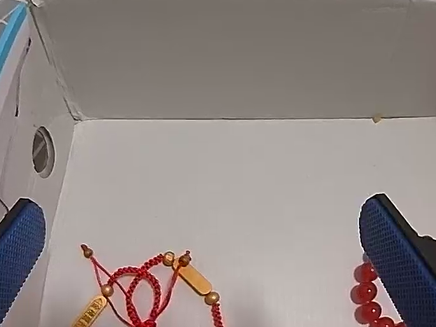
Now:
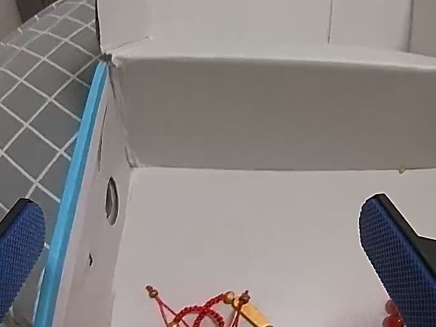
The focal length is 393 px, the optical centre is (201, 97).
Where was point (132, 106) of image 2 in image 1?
[62, 50]
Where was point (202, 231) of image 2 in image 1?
[144, 186]
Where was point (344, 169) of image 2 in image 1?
[308, 117]
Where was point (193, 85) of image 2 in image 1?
[119, 22]
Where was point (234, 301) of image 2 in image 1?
[173, 262]
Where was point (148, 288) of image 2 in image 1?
[83, 247]
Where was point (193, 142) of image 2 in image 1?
[133, 89]
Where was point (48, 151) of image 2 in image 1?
out of view
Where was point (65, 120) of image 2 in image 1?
hidden
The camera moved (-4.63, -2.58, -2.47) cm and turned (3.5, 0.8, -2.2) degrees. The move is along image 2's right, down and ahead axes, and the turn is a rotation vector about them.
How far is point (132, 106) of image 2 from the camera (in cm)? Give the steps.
In image 1: (62, 50)
Lens distortion: too large to triangulate
Depth by eye ≈ 27.1 cm
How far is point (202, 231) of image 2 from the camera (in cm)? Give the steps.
In image 1: (144, 186)
Lens distortion: too large to triangulate
Depth by eye ≈ 28.4 cm
